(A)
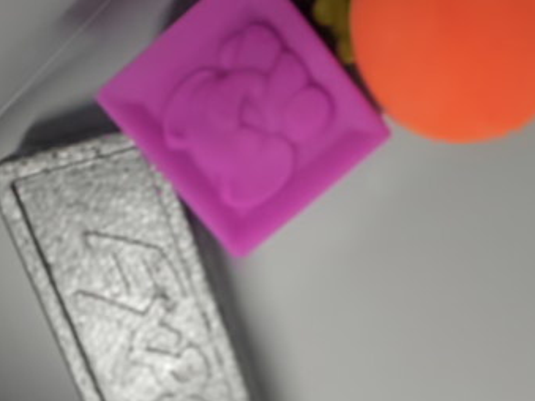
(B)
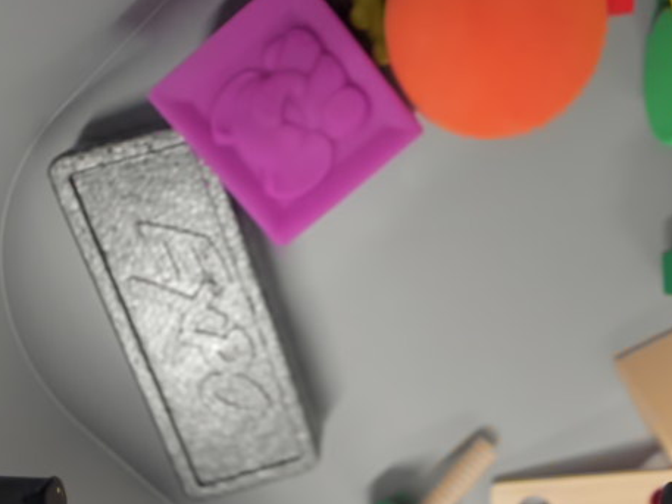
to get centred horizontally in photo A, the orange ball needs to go left.
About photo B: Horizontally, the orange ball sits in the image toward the right.
